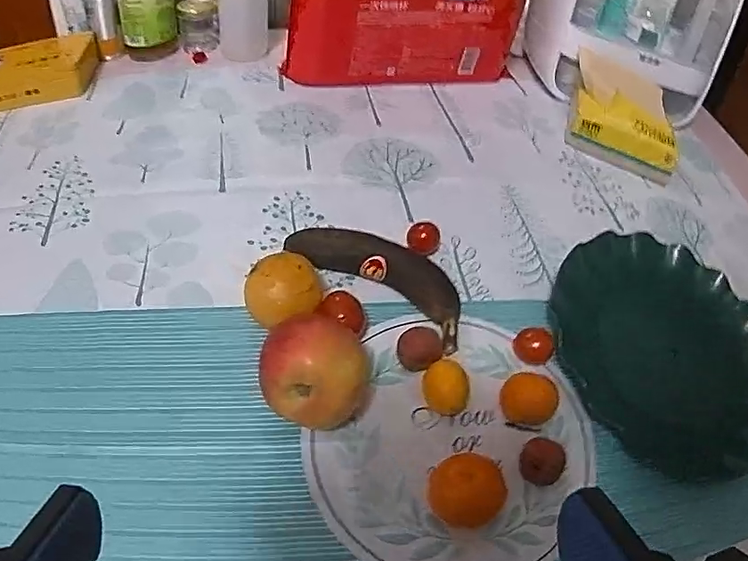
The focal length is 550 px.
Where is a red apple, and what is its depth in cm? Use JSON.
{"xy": [314, 367], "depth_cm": 31.5}
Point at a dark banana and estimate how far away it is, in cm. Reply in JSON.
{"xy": [379, 274], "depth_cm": 40.6}
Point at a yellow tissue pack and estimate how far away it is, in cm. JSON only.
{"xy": [621, 126], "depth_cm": 51.7}
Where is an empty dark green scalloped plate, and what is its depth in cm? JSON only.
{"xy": [672, 357], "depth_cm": 39.2}
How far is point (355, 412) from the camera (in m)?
0.359
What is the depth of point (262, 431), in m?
0.348
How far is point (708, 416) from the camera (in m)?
0.359
